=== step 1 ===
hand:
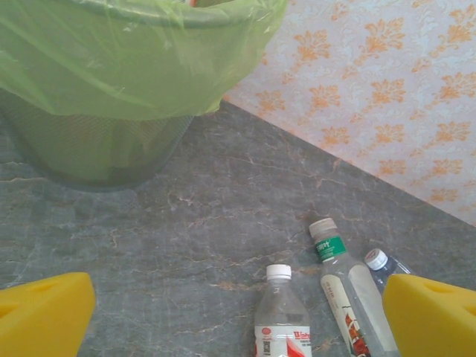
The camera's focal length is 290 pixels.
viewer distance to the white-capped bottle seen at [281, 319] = 33.1 centimetres
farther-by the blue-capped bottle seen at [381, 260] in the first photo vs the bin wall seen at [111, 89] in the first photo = 27.4 centimetres
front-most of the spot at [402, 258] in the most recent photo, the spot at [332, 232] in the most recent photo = The spot at [332, 232] in the most recent photo
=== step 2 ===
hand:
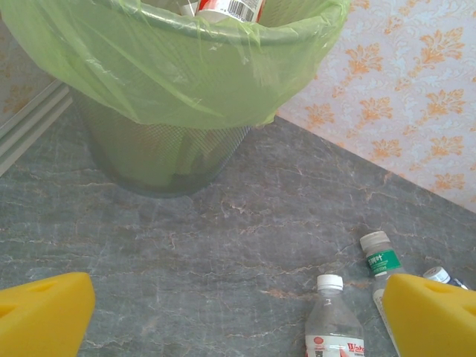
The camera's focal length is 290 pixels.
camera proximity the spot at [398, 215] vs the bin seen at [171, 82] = The bin seen at [171, 82]
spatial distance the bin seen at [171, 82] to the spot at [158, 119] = 4.3 centimetres
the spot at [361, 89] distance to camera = 47.2 centimetres
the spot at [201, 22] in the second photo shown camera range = 16.3 centimetres
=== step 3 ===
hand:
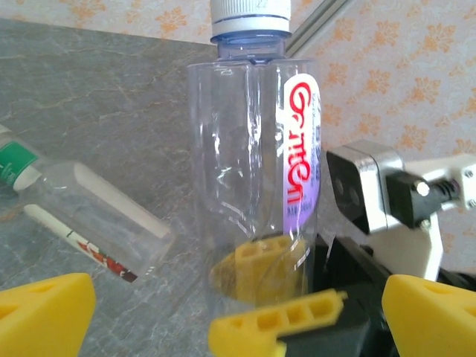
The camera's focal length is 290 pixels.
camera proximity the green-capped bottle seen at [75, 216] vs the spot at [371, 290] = The spot at [371, 290]
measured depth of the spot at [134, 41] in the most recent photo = 47.4 centimetres
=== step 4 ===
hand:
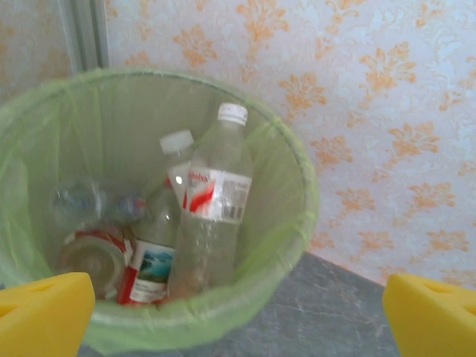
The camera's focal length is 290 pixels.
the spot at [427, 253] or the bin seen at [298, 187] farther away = The spot at [427, 253]
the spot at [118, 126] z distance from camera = 33.7 centimetres
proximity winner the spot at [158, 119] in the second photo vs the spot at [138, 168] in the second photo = The spot at [158, 119] in the second photo
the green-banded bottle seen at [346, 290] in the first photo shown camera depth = 39.3 centimetres
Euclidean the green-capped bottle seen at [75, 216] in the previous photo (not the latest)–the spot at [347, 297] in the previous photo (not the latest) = 23.1 centimetres
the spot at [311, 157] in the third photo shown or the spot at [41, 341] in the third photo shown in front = The spot at [41, 341] in the third photo shown
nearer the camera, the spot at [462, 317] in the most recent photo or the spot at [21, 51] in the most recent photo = The spot at [462, 317] in the most recent photo
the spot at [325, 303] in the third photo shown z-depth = 13.3 centimetres
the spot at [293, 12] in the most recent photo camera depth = 29.6 centimetres
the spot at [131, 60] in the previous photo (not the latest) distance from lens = 45.2 centimetres
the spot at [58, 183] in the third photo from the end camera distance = 37.2 centimetres
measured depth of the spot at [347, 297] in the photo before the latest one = 13.2 centimetres
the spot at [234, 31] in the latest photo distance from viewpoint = 33.0 centimetres
